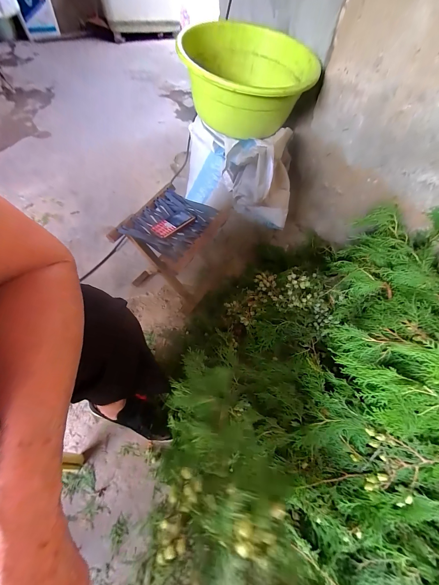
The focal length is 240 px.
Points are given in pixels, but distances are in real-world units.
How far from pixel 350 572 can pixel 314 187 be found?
3.196 feet

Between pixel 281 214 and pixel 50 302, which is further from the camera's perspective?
pixel 281 214

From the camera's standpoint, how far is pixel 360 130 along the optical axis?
2.662 feet

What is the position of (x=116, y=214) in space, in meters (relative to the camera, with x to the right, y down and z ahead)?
(-0.489, -0.373, 1.152)

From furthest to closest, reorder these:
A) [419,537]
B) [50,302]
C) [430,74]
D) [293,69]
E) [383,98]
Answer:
[293,69] → [383,98] → [430,74] → [419,537] → [50,302]

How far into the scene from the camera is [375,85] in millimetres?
721

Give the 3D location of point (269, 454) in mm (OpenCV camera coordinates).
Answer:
(93, 301, 450)

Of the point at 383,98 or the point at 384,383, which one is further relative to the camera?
the point at 383,98

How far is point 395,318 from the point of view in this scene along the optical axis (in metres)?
0.469

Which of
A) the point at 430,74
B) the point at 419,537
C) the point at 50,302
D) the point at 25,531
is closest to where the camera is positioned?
the point at 25,531

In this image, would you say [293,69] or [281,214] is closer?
[281,214]

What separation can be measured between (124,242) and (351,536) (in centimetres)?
96.7

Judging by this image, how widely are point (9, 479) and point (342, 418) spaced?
1.525ft

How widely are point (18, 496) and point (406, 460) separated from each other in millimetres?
524

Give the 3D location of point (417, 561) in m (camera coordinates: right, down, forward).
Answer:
(0.284, 0.386, 0.347)

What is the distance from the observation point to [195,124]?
35.80 inches

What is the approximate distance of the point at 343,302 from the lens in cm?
55.5

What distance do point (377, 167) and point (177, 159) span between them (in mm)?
882

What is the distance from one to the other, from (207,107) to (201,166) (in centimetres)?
20.6

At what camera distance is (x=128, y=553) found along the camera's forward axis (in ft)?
1.542

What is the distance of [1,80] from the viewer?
1.546 metres

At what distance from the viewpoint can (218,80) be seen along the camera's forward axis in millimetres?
665

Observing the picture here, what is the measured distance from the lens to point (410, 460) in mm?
397
